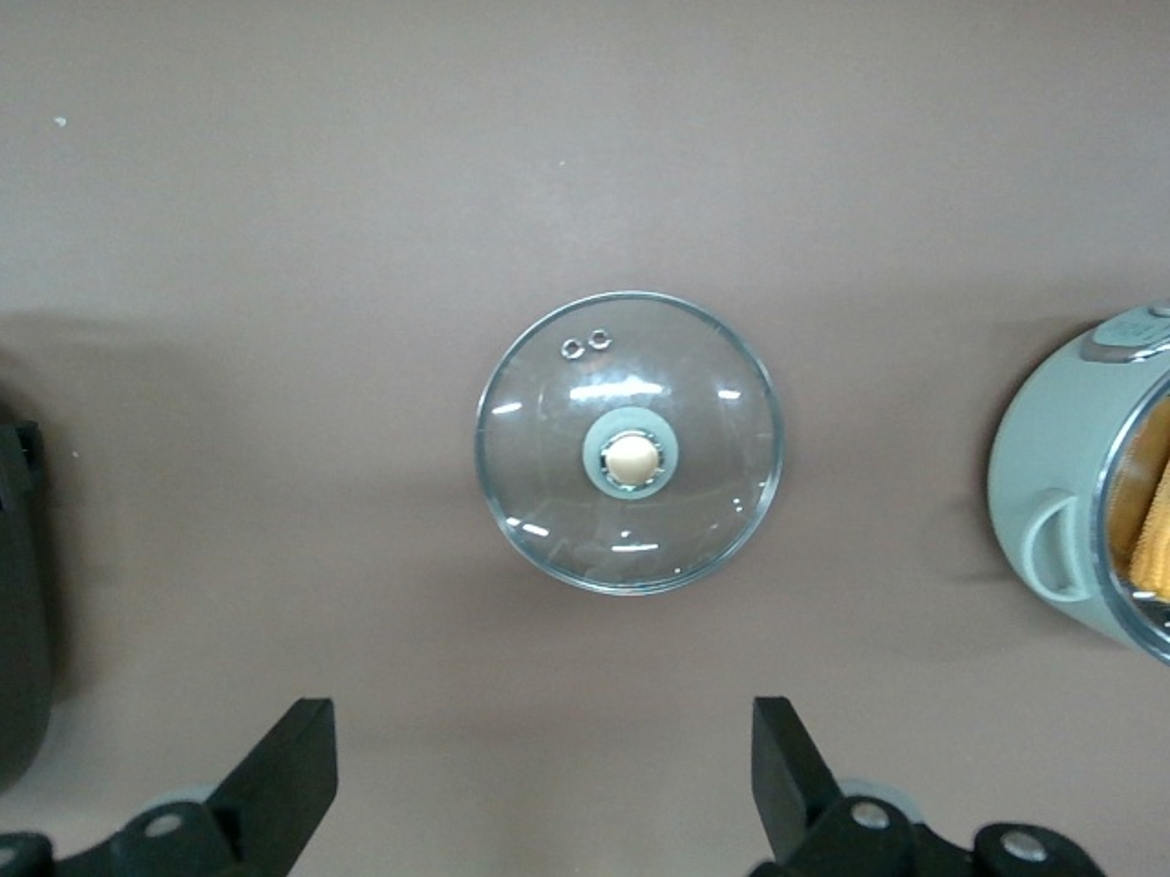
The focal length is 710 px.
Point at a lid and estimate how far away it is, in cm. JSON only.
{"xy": [629, 441], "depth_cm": 53.5}
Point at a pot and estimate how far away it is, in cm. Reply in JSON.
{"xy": [1052, 485], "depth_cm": 46.7}
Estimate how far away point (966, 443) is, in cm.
55.5
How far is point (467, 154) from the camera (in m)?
0.514
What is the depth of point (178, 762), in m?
0.597
